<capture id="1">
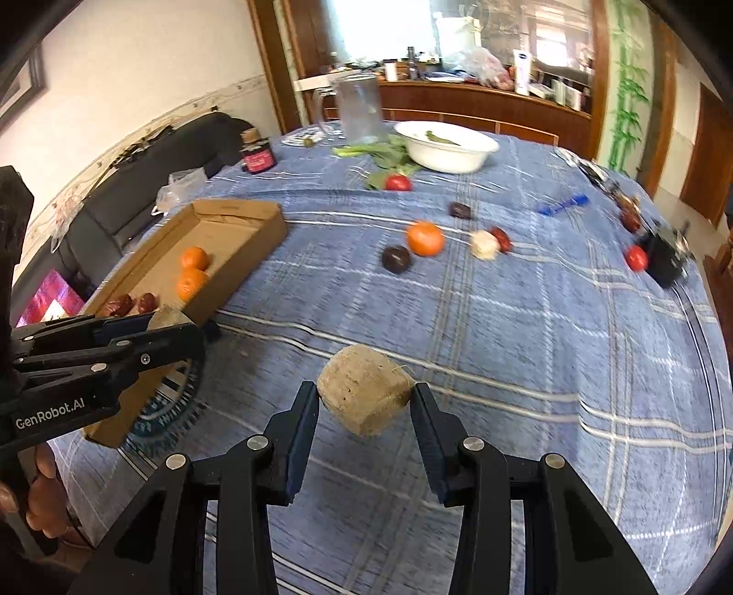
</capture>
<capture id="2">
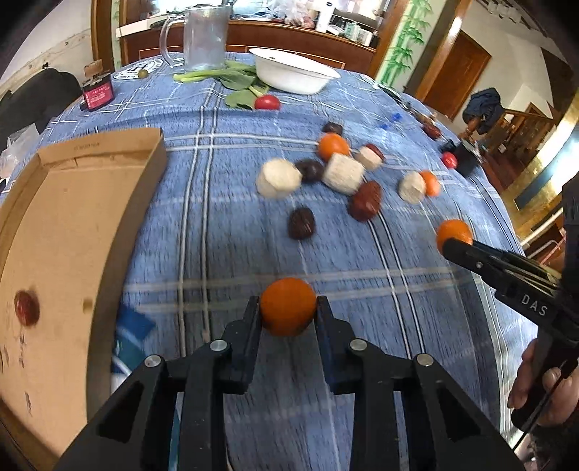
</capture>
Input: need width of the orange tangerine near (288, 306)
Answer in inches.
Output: 1.1 inches
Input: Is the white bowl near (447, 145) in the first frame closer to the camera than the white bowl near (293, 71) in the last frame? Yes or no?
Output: no
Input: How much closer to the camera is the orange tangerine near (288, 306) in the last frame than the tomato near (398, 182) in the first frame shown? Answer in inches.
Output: 8.1 inches
